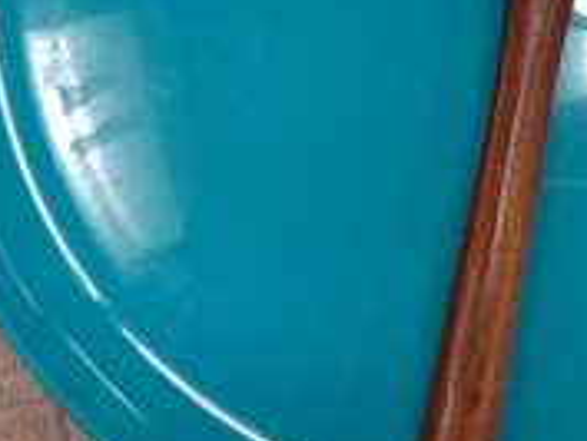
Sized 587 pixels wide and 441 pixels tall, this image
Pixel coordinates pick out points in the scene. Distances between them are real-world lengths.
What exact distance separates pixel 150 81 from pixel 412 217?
0.137 ft

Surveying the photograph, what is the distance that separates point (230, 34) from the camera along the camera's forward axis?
144 mm

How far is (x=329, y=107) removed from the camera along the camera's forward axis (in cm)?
14.2

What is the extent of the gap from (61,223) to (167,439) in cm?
3.3

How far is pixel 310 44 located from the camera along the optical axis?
0.470 ft

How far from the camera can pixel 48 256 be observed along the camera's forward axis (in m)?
0.141

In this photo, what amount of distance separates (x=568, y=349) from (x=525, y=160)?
0.028m

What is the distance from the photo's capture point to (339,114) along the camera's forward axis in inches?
5.60

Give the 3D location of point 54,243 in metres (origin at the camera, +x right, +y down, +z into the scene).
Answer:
(-0.033, 0.003, 0.142)

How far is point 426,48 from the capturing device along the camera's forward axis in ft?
0.466

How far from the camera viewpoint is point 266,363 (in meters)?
0.140

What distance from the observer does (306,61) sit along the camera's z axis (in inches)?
5.63

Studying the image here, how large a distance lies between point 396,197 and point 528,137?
21mm

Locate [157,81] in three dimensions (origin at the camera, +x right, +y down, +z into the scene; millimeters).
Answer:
(-19, -20, 144)

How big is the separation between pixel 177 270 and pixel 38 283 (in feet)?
0.060

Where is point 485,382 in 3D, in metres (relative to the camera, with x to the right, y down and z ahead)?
(0.024, 0.020, 0.127)

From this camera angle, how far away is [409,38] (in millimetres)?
142
